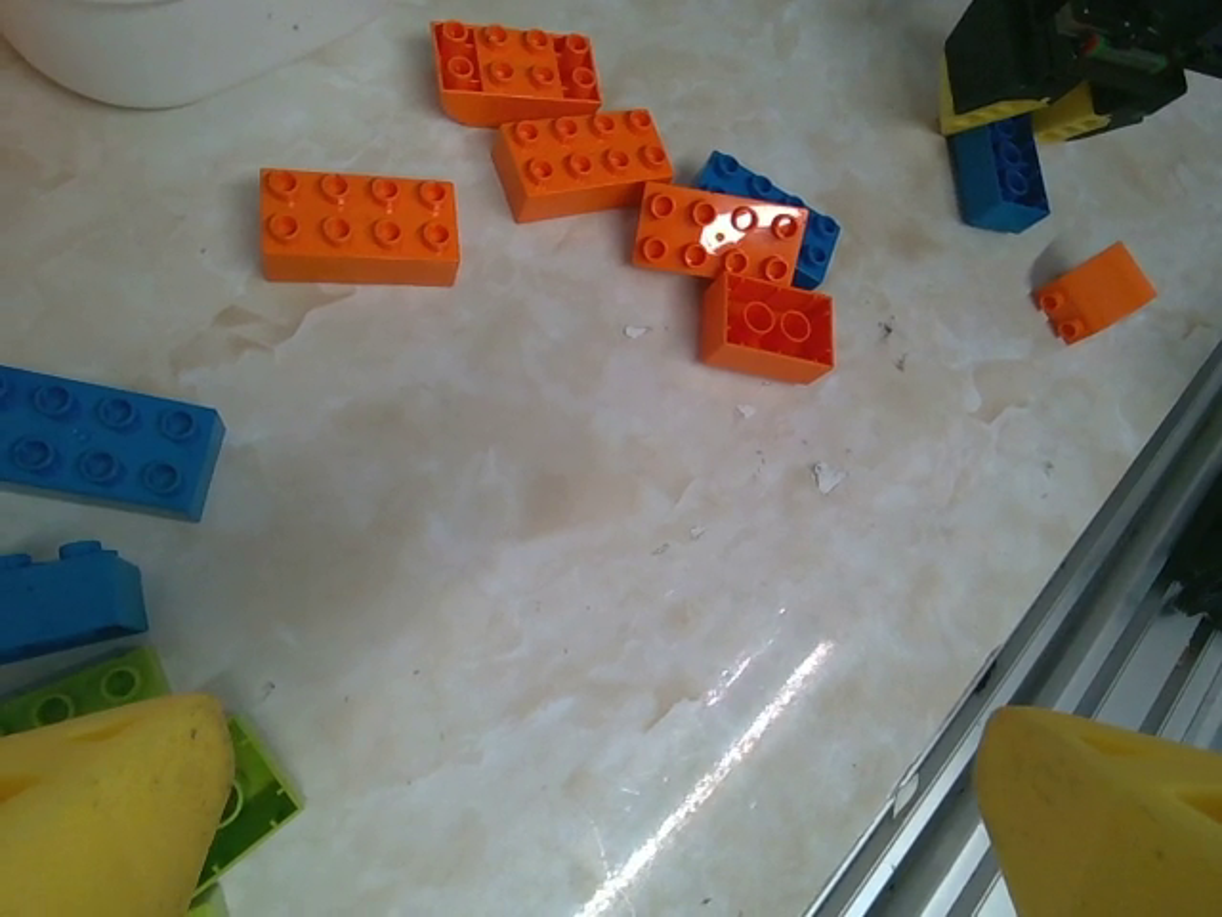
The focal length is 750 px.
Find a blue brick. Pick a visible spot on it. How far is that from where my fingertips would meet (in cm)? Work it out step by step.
Where the fingertips would meet: pixel (604, 739), depth ≈ 9.4 cm
Blue brick: pixel (79, 440), depth ≈ 20.6 cm
Forward = object depth - fingertip depth = 20.6 - 9.4 = 11.2 cm
Right of the fingertips ≈ -14.5 cm
Down from the fingertips ≈ -4.1 cm
Straight-line distance = √(forward² + right² + down²) = √(11.2² + (-14.5)² + (-4.1)²) = 18.8 cm
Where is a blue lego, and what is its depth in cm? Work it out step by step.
Position in the image: (79, 600)
Opposite edges: (59, 559), (75, 645)
Size in the image = √((75 - 59)² + (645 - 559)²) = 87 px
Real size ≈ 2.3 cm
Depth = focal length · real size / size in the image = 750 · 2.3 / 87 = 19.8 cm
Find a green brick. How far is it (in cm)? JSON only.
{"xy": [111, 682], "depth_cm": 20.1}
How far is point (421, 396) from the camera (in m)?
0.260
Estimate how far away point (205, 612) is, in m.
0.223
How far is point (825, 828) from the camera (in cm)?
26.4
